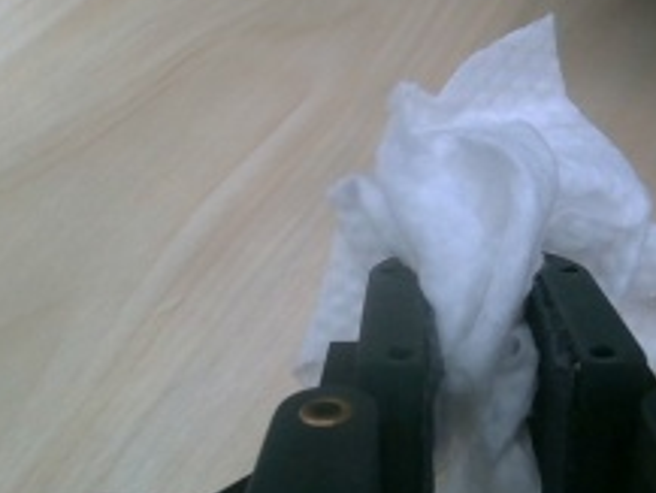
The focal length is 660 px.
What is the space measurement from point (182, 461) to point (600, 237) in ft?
0.272

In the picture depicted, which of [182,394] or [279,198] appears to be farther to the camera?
[279,198]

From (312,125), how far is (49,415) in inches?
3.22

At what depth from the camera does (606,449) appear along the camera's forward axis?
0.069m

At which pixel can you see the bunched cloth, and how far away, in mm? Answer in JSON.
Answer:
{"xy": [512, 228], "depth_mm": 91}

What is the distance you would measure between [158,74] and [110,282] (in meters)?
0.054

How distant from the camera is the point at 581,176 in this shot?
10.3 centimetres

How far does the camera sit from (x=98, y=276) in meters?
0.137

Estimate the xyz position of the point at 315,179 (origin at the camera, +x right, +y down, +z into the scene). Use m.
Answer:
(-0.002, -0.015, 0.149)

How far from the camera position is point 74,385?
0.127 meters

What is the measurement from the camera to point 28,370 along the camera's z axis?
0.128 m

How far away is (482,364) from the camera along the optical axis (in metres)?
0.088

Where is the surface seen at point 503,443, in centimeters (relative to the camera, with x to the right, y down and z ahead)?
(2.4, 2.7, 8.7)

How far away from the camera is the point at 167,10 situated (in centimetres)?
17.1

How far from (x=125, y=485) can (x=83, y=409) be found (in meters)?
0.016

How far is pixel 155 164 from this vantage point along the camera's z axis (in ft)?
0.491

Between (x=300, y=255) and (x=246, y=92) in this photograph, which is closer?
(x=300, y=255)

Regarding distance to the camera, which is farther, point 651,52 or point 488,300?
point 651,52
